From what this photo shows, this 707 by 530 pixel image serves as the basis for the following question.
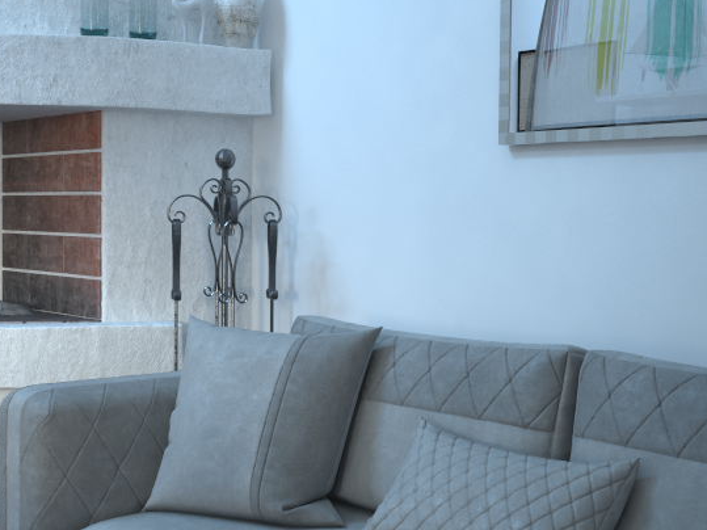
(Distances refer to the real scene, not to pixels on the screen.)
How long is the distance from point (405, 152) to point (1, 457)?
1.51 meters

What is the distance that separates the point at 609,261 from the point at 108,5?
1.86 meters

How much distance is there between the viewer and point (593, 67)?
2987 mm

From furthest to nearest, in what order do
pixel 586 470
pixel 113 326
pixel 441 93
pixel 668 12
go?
pixel 113 326, pixel 441 93, pixel 668 12, pixel 586 470

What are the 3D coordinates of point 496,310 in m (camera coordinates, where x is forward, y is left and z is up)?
(3.30, -0.41, -0.13)

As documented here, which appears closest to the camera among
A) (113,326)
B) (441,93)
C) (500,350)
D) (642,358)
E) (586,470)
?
(586,470)

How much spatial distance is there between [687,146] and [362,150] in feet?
3.93

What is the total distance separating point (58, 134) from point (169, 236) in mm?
563

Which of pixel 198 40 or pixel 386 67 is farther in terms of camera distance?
pixel 198 40

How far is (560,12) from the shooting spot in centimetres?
306

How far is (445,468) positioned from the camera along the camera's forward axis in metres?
2.29

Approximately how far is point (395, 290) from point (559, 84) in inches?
34.8

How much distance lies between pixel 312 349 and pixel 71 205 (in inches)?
66.5

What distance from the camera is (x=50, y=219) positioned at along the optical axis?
4.18 m

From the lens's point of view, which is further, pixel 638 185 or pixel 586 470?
pixel 638 185

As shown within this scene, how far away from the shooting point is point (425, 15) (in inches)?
138

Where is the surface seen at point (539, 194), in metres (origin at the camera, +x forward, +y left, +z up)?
(3.17, -0.51, 0.19)

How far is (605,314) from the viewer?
119 inches

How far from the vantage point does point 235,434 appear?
2.62 m

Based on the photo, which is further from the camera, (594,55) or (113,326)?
(113,326)

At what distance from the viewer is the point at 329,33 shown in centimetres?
384

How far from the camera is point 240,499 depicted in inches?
101

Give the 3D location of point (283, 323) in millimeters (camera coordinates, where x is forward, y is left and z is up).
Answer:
(4066, 243, -204)
